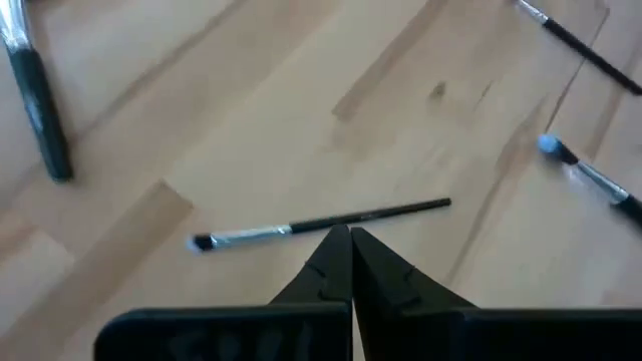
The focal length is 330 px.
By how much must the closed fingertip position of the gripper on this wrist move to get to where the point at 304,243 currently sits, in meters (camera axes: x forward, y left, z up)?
(0.072, 0.021, -0.014)

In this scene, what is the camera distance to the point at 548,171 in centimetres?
22.8

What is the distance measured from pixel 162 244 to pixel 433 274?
0.501 ft

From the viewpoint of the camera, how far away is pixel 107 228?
0.163 metres

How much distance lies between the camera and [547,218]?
0.219 meters

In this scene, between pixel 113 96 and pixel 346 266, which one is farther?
pixel 113 96

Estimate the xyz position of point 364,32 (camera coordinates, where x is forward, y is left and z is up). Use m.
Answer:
(0.222, -0.028, 0.104)

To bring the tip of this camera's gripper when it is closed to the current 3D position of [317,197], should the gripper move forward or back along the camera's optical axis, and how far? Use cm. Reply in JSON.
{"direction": "forward", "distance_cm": 7.9}

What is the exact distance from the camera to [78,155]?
167 mm

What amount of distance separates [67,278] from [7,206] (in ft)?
0.150

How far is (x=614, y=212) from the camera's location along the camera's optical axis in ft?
0.759

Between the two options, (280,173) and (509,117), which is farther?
(509,117)

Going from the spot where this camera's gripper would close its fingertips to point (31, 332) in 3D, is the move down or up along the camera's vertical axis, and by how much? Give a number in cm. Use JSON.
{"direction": "down", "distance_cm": 4.9}

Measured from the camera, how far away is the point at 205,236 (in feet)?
0.562

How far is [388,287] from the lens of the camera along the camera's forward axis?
6.6 centimetres

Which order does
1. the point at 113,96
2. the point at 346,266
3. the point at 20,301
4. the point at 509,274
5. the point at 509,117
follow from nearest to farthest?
the point at 346,266
the point at 20,301
the point at 113,96
the point at 509,274
the point at 509,117

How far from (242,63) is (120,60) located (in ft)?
0.221

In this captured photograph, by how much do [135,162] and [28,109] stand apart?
55 millimetres

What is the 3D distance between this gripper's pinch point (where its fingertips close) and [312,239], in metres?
0.076

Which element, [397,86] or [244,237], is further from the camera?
[397,86]

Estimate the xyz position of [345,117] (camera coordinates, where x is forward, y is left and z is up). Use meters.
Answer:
(0.204, -0.014, 0.041)

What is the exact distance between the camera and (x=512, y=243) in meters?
0.209

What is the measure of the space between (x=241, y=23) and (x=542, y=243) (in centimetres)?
24.2

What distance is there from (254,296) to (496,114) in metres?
0.201

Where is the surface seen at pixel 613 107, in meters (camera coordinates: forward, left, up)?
(0.255, -0.230, 0.060)

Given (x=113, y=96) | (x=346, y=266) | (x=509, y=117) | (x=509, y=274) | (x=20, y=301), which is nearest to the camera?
(x=346, y=266)

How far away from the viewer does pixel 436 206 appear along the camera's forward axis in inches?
7.98
